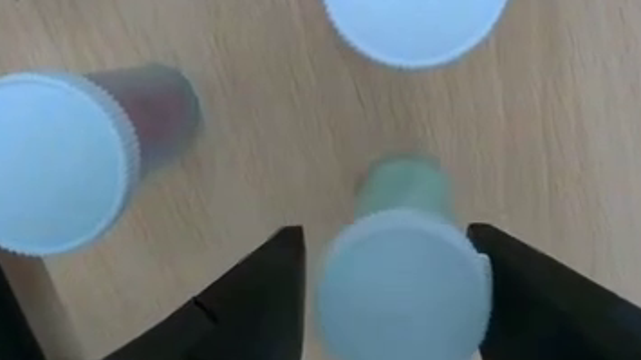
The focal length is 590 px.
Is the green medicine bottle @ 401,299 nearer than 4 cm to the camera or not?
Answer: No.
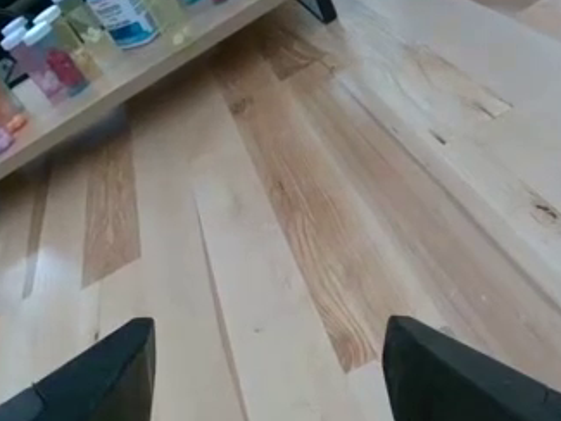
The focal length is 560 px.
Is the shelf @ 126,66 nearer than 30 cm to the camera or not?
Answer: No.
